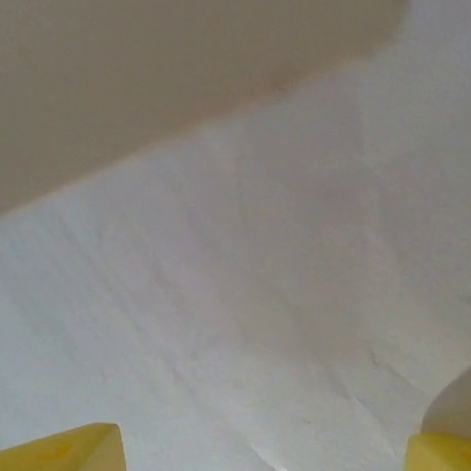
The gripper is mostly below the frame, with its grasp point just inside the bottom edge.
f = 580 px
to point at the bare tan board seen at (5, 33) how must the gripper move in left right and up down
The lateral and vertical move bringing the gripper in line with the bare tan board seen at (5, 33) is 4.8 cm left and 6.1 cm up.

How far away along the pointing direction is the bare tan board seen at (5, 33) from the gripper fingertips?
Only counting the approach direction, the bare tan board seen at (5, 33) is forward of the fingertip plane by 3.9 cm.

